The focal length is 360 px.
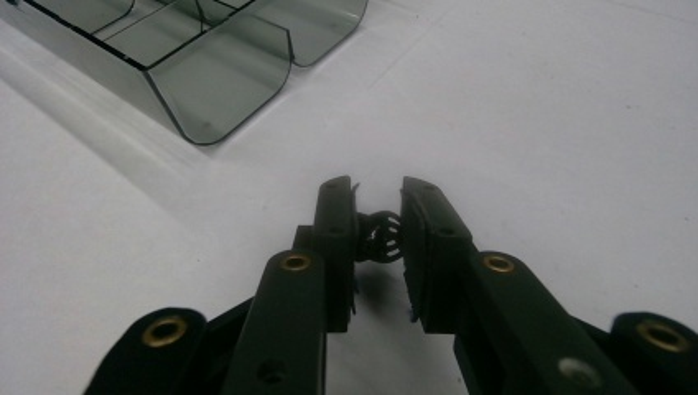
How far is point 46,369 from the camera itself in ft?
0.34

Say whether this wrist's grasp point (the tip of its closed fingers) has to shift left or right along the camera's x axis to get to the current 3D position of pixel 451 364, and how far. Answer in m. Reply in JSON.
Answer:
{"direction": "right", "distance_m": 0.021}

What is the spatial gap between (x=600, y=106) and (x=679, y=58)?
0.190 ft

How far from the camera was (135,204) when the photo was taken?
0.442 ft

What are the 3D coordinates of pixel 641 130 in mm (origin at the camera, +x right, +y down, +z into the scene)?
(122, -28, 148)

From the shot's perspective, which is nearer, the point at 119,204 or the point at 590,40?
the point at 119,204

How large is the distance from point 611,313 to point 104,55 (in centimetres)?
18.2

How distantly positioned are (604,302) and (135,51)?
0.736 ft

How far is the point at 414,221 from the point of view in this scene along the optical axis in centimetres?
8.5

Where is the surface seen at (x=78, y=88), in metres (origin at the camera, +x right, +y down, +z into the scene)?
(-0.131, -0.053, 0.173)

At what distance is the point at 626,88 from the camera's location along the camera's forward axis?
16.1 centimetres

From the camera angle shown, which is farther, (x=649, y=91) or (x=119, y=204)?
(x=649, y=91)

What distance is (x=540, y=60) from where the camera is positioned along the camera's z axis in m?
0.17

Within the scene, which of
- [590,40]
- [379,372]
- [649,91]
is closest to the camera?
[379,372]

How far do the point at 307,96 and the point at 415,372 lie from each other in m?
0.12

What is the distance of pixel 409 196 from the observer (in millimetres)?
92

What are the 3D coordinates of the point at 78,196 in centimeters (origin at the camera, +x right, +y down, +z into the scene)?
(-10.5, 0.0, 13.8)

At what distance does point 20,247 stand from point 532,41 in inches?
9.40

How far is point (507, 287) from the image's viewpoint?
0.06 meters

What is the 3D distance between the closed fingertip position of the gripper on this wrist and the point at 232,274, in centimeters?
5.1

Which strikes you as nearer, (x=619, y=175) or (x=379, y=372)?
(x=379, y=372)

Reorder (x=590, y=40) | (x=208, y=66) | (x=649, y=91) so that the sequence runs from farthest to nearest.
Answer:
(x=590, y=40)
(x=649, y=91)
(x=208, y=66)

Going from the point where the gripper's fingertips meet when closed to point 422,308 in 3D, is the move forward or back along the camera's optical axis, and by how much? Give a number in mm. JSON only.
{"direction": "back", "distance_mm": 34}

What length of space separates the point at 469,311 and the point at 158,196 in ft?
0.39

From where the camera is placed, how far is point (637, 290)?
4.40 inches

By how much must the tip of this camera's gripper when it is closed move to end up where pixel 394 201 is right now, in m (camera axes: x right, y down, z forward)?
(0.008, -0.005, 0.020)

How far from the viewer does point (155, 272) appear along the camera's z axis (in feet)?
0.39
